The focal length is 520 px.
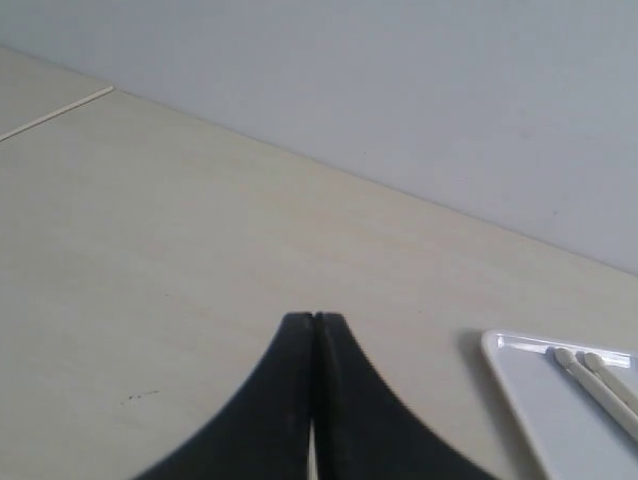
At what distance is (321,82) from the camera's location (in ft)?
2.085

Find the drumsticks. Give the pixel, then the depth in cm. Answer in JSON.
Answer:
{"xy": [601, 388], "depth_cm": 45.3}

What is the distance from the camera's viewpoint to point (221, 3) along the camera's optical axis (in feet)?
1.999

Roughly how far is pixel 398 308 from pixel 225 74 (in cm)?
37.9

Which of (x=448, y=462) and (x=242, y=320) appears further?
(x=242, y=320)

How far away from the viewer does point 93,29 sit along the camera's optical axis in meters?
0.661

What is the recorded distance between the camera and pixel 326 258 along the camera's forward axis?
0.509m

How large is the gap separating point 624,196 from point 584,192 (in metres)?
0.045

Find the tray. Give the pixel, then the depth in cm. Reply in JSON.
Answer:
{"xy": [527, 395], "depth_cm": 43.1}

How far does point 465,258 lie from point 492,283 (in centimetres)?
4.4

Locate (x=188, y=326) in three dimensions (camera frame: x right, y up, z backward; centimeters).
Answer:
(-9.5, -6.3, -38.4)

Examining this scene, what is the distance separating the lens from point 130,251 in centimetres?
43.2

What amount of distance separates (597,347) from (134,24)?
635 mm

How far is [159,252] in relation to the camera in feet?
1.449

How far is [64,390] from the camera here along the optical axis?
315 mm

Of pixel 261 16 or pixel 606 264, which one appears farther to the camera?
pixel 606 264

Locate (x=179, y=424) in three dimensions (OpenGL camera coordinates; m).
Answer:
(-0.084, -0.110, -0.319)

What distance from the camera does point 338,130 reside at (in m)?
0.665

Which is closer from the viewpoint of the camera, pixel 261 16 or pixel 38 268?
pixel 38 268
